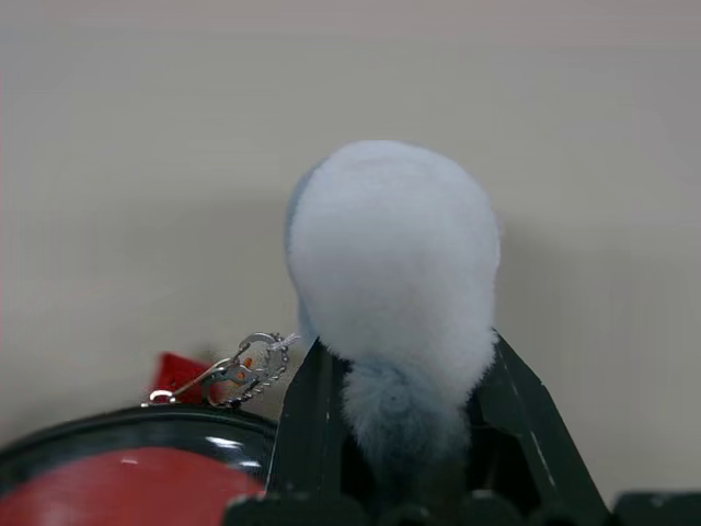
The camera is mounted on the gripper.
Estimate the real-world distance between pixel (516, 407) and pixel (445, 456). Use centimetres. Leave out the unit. 1.3
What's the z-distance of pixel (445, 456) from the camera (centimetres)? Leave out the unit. 6.3
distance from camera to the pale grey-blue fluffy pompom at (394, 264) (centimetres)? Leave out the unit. 6.3
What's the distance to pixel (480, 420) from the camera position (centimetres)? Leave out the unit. 6.2
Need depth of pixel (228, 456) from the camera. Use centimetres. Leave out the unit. 11.2
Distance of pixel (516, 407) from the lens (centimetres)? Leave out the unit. 6.2
